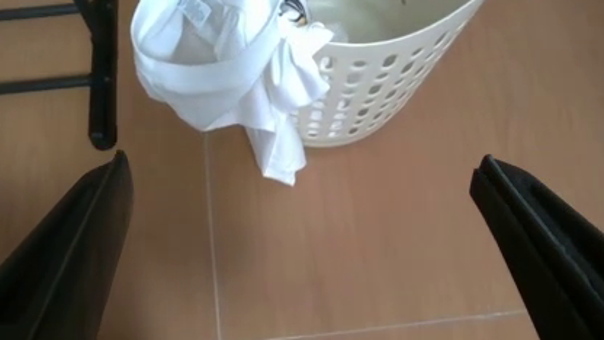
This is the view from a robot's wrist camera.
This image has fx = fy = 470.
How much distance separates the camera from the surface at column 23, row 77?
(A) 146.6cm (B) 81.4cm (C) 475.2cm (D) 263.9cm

(B)

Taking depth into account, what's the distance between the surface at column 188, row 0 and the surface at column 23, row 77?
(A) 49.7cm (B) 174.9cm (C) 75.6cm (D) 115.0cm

(A)

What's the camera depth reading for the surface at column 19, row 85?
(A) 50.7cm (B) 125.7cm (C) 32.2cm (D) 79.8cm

(D)

